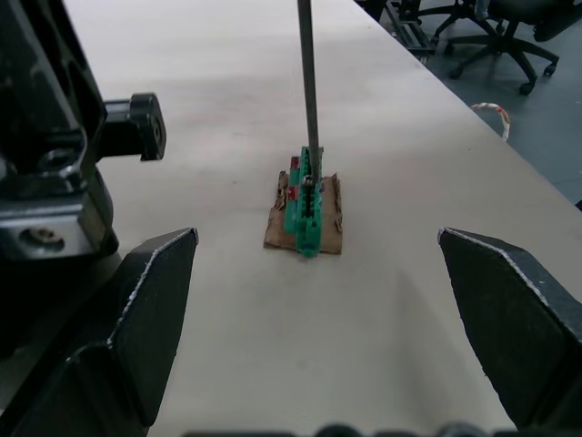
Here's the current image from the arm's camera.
Q: Using depth, how far is the spot at pixel (372,316) from the spot at pixel (371,63), in metres? Digits only.
A: 0.196
Q: I'd like the distance from the camera to the spot at pixel (371,63). I need it in metres. Digits only.
A: 0.247
Q: From where the camera sits, does the spot at pixel (56,132) lie nearer than the spot at pixel (426,334)? Reply YES or NO.
A: YES
Q: what depth is the spot at pixel (372,316) at
I need it in metres. Digits only.
A: 0.111
Q: distance the spot at pixel (27,231) and the spot at pixel (426,334)
I need it in metres. Digits only.
A: 0.103
Q: The spot at pixel (375,365) is further than the spot at pixel (27,231) by how much, in metres? Digits only.
A: 0.040
Q: What's the spatial distance between the spot at pixel (375,365) and the spot at pixel (214,100), in metres? Digits only.
A: 0.170
Q: Quick one: depth of the spot at pixel (214,100), in metres? Digits only.
A: 0.209
